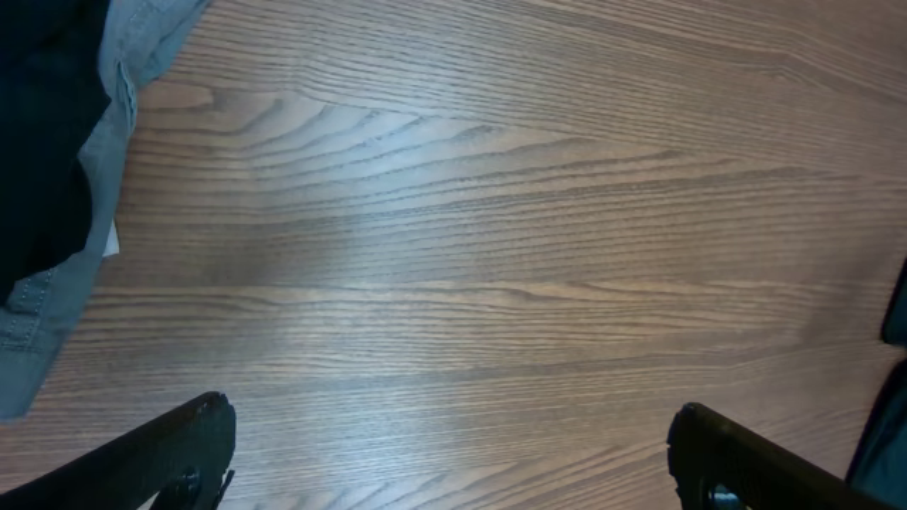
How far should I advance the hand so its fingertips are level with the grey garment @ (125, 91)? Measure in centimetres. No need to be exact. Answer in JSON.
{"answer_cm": 16}
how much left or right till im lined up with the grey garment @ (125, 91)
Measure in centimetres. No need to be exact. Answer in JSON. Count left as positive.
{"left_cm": 16}
